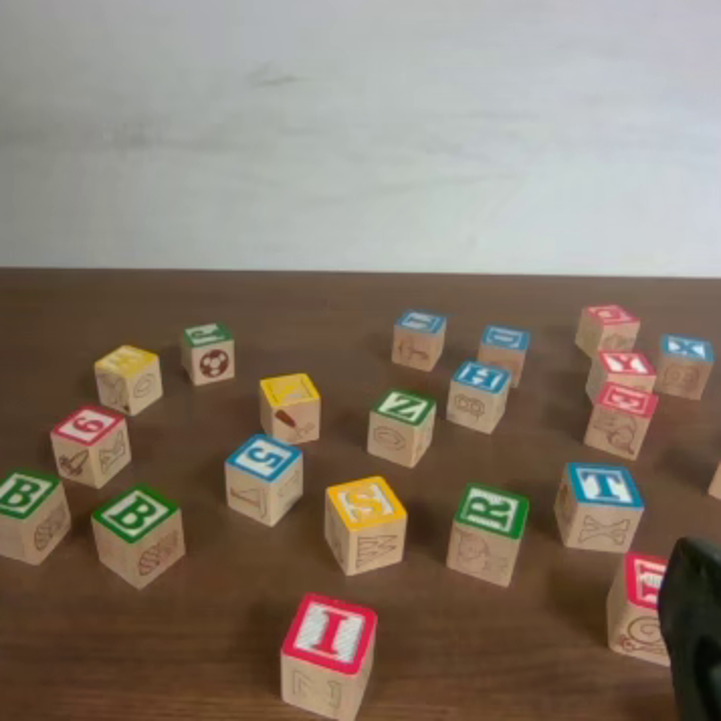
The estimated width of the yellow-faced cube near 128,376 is 4.0 cm.
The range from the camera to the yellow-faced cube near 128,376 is 41.4 cm.
